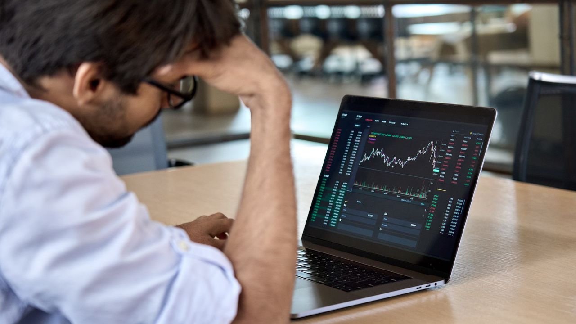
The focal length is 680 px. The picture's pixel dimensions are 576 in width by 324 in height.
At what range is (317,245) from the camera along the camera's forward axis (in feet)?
4.13

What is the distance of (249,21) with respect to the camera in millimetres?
4707

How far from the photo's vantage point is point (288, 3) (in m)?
4.58

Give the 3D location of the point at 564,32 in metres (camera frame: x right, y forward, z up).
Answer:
(1.32, 3.25, 0.62)

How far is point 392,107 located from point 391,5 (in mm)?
2883

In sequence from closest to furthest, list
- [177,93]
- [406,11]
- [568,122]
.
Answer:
[177,93] < [568,122] < [406,11]

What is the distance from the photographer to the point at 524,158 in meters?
1.96

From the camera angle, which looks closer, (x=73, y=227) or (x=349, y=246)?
(x=73, y=227)

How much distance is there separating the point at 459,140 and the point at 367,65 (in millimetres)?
7492

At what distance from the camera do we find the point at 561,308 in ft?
3.14

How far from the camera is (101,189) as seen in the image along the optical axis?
0.71 metres

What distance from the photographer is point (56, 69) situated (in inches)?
30.1

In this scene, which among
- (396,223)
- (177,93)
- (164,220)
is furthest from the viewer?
(164,220)

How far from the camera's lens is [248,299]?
822mm

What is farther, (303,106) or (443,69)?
(303,106)

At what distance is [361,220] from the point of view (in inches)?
47.6

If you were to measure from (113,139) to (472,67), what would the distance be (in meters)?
3.39

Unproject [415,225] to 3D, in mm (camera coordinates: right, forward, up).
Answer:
(212, 1132, -105)

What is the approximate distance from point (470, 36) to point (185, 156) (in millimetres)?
2332

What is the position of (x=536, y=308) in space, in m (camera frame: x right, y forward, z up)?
(0.35, 0.96, -0.21)

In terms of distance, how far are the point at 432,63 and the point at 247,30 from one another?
1342 millimetres

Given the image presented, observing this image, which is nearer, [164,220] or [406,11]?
[164,220]

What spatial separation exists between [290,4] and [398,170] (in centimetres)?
357
